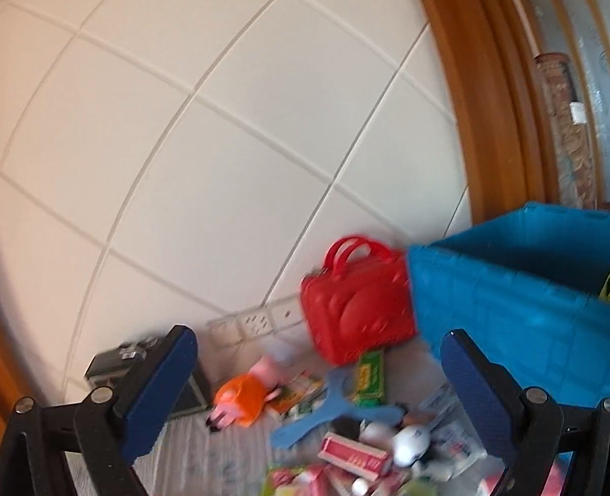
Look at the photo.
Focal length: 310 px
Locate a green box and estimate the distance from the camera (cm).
371,378, 59.5 cm

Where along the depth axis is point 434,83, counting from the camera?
83.0 cm

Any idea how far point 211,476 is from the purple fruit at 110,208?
No purple fruit in view

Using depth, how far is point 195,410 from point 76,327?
38.2 cm

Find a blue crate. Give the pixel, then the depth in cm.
546,320, 27.4 cm

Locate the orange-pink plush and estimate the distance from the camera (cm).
244,394, 59.4 cm

